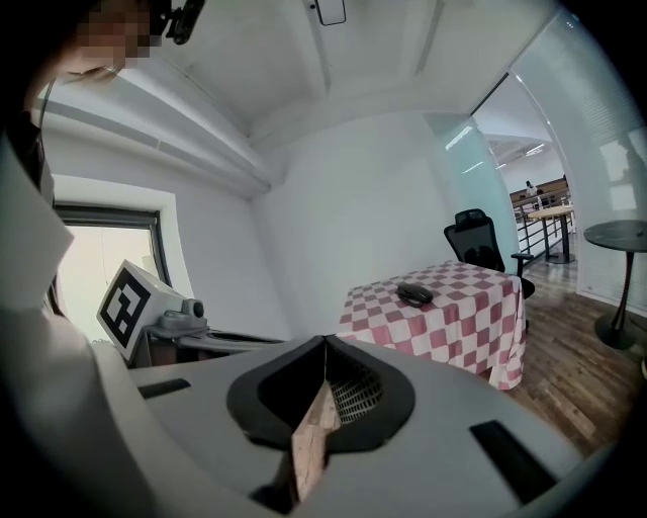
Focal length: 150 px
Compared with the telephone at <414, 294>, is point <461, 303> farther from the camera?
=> Nope.
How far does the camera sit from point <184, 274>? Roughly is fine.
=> 80 cm.
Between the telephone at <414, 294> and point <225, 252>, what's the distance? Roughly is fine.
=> 141 cm.
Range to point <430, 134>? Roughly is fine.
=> 132 cm.
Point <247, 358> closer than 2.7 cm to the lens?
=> Nope.
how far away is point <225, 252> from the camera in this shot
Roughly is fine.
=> 120 cm.
